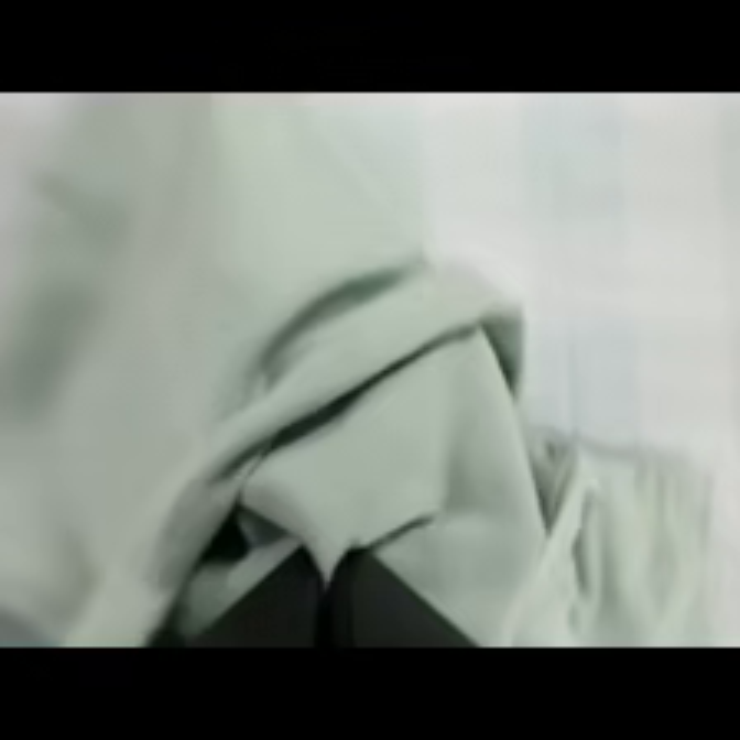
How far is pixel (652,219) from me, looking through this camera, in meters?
0.316 m

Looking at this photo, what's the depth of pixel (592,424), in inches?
12.1 in

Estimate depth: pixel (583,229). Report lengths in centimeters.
31.2 cm

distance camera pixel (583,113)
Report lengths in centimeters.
31.6 cm

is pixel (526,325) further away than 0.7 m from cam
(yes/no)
no

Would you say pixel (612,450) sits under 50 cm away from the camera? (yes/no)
yes

